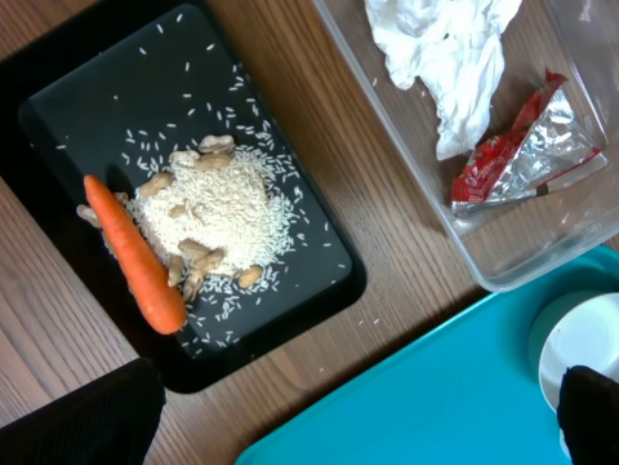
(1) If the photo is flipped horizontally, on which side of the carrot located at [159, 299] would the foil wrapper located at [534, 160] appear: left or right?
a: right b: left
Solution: b
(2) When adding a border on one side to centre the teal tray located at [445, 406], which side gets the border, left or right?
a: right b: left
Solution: a
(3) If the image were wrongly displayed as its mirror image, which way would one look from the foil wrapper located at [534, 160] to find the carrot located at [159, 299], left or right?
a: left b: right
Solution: b
